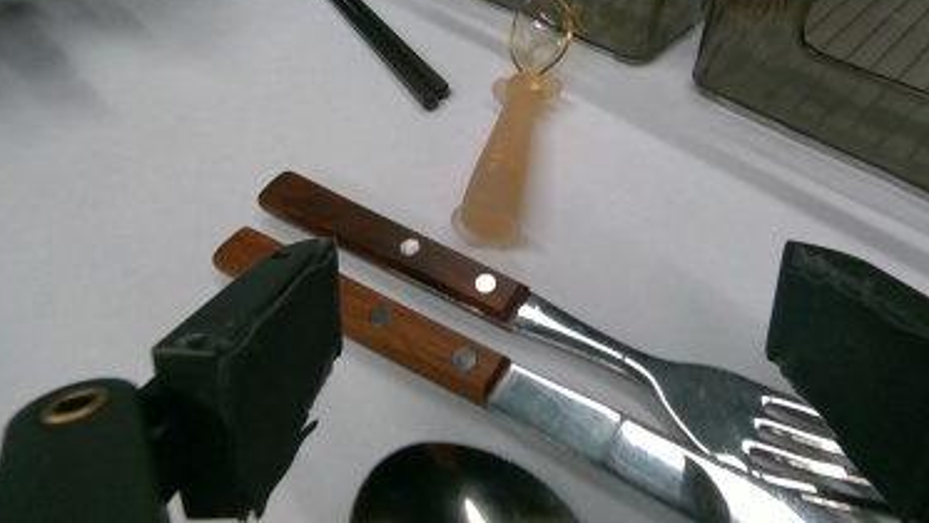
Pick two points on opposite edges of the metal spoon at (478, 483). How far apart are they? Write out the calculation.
Actual size ~ 3.9 cm
Edge pixels: (362, 483), (546, 483)
Size in pixels = 546 - 362 = 184 px
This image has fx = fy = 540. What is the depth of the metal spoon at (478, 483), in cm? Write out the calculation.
Distance = focal length * actual size / size in pixels = 540 * 3.9 / 184 = 11.4 cm
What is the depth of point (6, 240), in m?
0.189
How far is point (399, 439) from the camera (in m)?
0.132
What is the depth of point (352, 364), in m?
0.147
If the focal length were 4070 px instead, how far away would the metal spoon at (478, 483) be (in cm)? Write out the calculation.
Distance = focal length * actual size / size in pixels = 4070 * 3.9 / 184 = 86.3 cm
